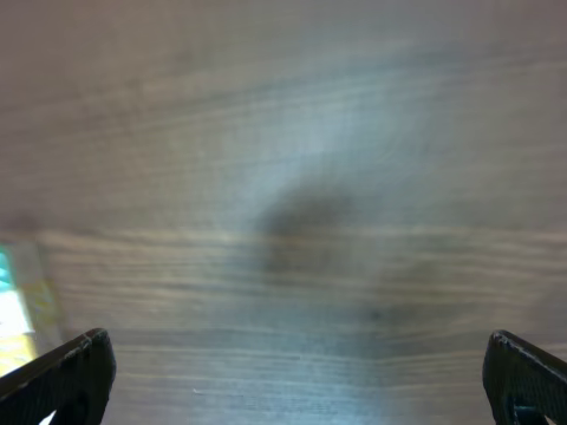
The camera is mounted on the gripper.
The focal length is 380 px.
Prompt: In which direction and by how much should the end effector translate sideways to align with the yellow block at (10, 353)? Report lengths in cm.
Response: 18.9 cm left to line up with the yellow block at (10, 353).

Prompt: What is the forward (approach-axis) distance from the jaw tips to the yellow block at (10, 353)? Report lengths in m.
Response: Around 0.114 m to go.

